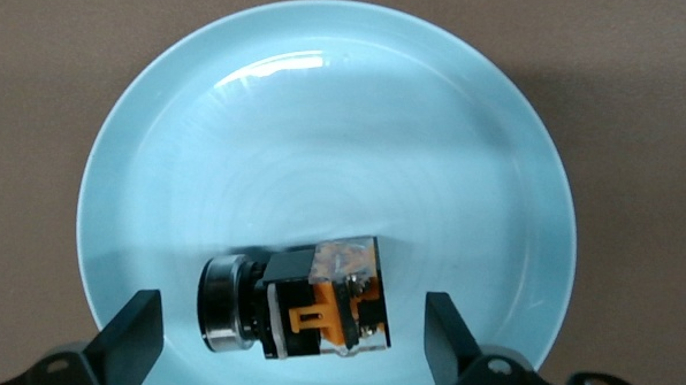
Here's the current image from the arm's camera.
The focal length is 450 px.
1. Operator question: how far should I jog the arm left/right and up/down to center on the blue plate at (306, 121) in centimeters?
0 to the right and 7 up
2. Estimate depth: the blue plate. In centimeters, please. Digits only.
17
